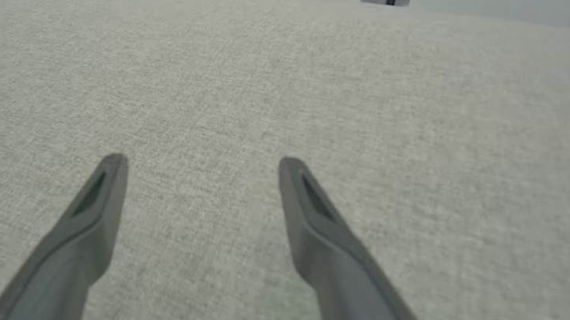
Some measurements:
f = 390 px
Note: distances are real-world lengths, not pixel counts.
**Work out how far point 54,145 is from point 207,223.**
8.1 centimetres

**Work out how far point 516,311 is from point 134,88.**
17.0 centimetres

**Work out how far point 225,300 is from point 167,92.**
11.0 centimetres

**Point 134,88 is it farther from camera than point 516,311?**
yes

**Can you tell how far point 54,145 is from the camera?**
14.9 centimetres

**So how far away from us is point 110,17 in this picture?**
25.1 centimetres

